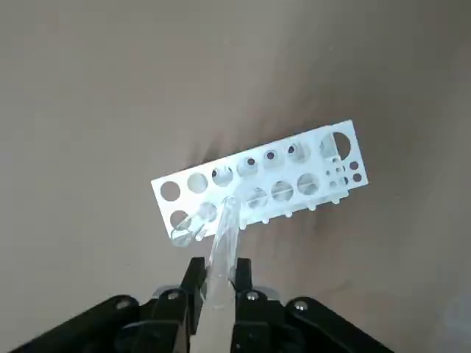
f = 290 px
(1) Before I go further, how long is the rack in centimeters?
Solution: 22.1 cm
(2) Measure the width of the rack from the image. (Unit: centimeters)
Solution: 8.0 cm
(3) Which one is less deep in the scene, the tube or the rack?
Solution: the tube
